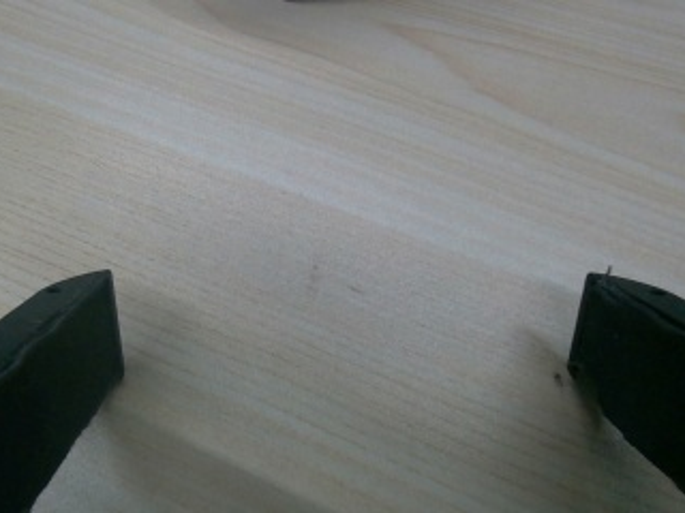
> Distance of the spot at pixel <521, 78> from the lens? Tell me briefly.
The distance between the lens and the spot at pixel <521, 78> is 14.2 cm.
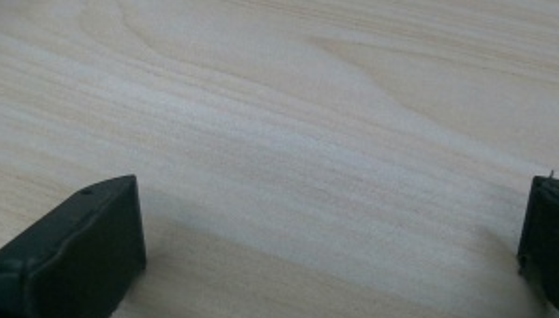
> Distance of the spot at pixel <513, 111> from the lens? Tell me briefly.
The distance between the lens and the spot at pixel <513, 111> is 11.7 cm.
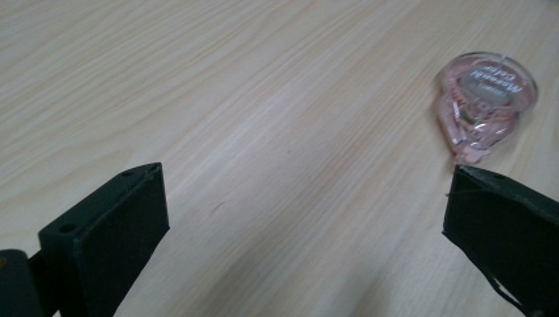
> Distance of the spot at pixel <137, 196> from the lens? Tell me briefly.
The distance between the lens and the spot at pixel <137, 196> is 7.3 cm.
